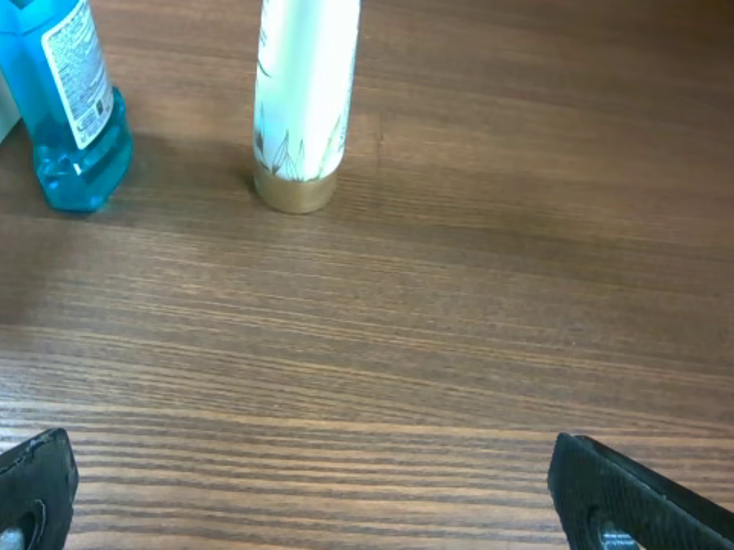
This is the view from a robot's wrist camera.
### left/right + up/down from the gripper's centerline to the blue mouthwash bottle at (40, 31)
The in-plane displacement between the gripper axis and the blue mouthwash bottle amounts to 4.4 inches to the left and 3.1 inches up.

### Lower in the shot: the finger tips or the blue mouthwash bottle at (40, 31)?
The finger tips are lower in the shot.

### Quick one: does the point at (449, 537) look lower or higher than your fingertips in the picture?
The point at (449, 537) is lower in the picture.

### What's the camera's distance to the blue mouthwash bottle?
In this image, the depth of the blue mouthwash bottle is roughly 7.5 inches.

